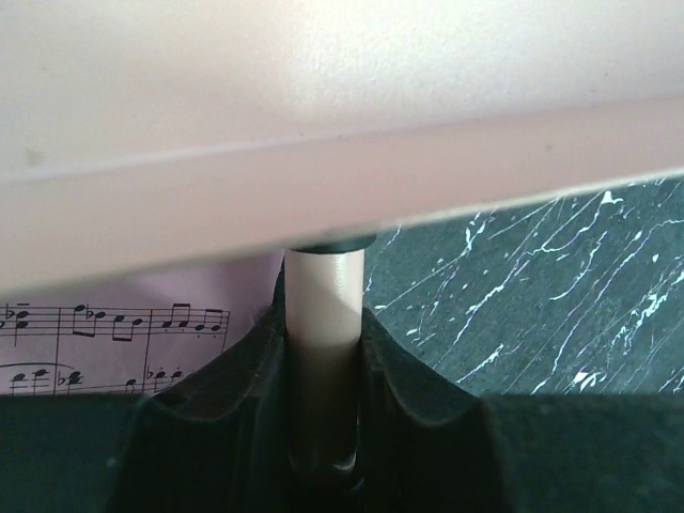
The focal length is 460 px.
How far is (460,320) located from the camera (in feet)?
0.625

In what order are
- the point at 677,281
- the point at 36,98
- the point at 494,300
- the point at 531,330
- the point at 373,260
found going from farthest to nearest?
the point at 677,281 > the point at 531,330 > the point at 494,300 > the point at 373,260 > the point at 36,98

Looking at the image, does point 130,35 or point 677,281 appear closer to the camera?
point 130,35

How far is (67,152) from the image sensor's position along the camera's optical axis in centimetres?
9.4

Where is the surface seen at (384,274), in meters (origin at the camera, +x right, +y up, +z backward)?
(0.015, -0.006, -0.163)

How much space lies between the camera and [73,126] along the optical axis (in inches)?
3.65

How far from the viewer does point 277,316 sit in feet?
0.421

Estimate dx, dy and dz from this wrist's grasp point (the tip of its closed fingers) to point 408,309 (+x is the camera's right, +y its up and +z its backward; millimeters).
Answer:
(31, -1, -26)

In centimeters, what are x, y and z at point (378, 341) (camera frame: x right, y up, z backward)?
(0.9, -2.0, -10.9)

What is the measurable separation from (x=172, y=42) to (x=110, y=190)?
3.4cm

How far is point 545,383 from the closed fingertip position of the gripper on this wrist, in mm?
152

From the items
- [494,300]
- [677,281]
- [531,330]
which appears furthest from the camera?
[677,281]

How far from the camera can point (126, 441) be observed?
0.108ft

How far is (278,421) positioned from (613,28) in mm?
142

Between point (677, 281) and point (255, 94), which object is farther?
point (677, 281)

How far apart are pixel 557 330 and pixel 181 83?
20.3cm

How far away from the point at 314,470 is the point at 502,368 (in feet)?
0.421

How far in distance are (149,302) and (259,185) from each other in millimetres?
43

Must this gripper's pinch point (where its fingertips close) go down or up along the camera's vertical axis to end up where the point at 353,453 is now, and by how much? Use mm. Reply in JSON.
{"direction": "down", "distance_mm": 33}

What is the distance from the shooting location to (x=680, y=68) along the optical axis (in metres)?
0.150

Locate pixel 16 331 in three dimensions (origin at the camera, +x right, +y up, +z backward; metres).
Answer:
(-0.076, -0.018, -0.105)

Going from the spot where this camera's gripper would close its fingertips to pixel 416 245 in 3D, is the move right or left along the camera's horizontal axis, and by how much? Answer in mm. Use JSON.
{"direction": "right", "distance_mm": 32}

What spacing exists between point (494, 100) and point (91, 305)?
11.8 centimetres

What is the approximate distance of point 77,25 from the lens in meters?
0.088

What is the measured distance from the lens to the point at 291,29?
103 millimetres

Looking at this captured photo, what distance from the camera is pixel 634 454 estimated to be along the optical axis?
0.032 m

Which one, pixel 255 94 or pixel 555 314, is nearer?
pixel 255 94
